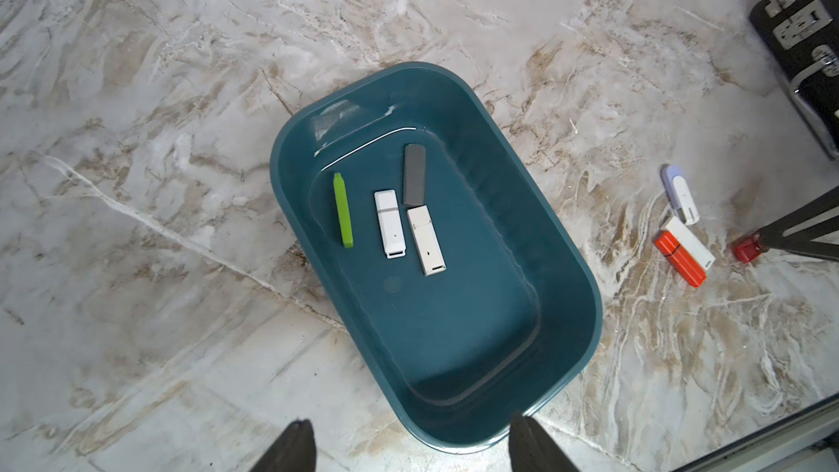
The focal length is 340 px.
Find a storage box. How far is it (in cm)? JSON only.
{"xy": [553, 253], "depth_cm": 26.2}
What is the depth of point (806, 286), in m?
0.346
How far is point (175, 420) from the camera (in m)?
0.238
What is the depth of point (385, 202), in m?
0.286
